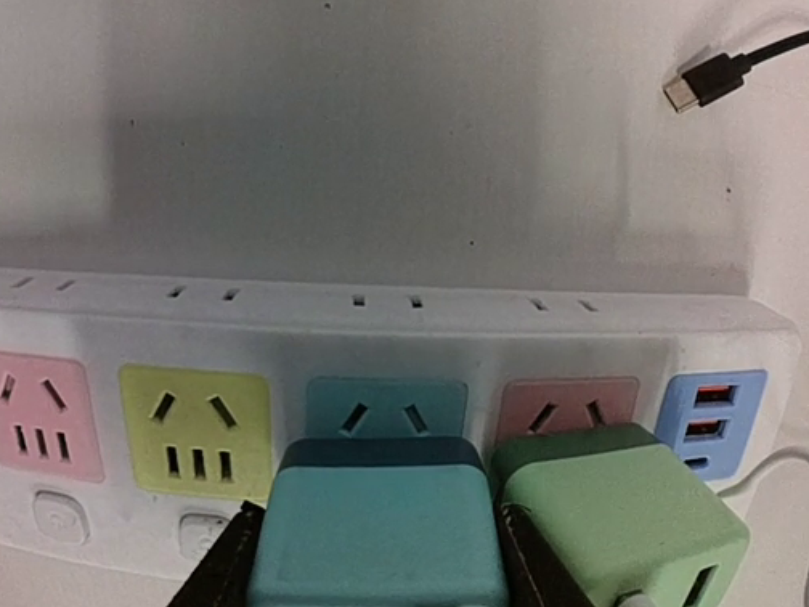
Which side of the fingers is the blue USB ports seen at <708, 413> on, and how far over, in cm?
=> 8.4 centimetres to the right
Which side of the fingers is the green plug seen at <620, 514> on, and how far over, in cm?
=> 4.4 centimetres to the right
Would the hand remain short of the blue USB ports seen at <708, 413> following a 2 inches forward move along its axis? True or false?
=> false
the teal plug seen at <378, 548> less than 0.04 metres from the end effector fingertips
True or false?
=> true
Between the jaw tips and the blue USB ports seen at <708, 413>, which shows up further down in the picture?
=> the jaw tips
